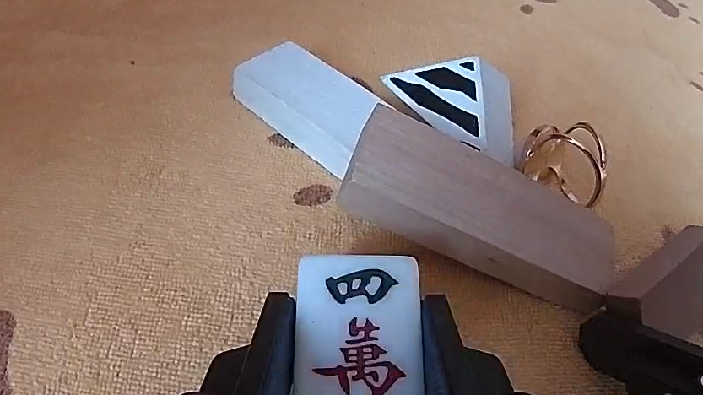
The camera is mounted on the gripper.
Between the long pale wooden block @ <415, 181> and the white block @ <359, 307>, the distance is 0.040 m.
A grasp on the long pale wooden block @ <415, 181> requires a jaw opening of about 0.032 m.
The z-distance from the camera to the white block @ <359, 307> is 0.115 m.
